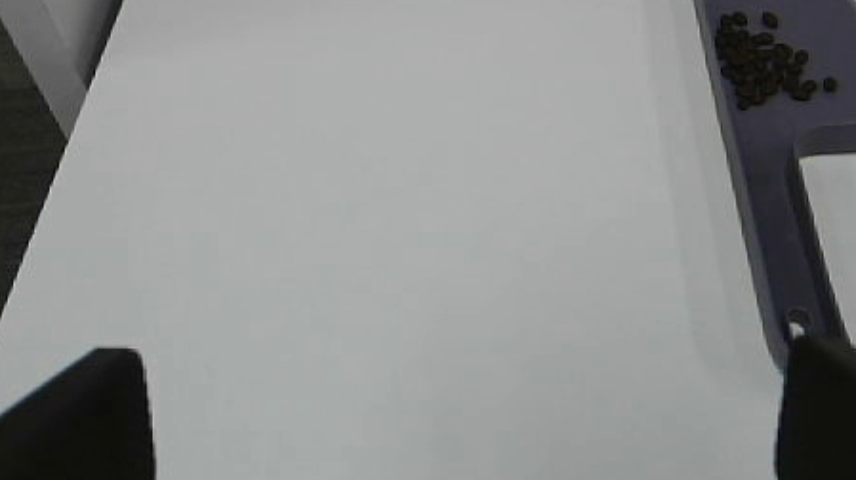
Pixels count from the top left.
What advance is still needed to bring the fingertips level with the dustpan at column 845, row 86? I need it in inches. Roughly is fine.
about 15in

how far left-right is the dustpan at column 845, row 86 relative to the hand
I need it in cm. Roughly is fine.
right 21cm

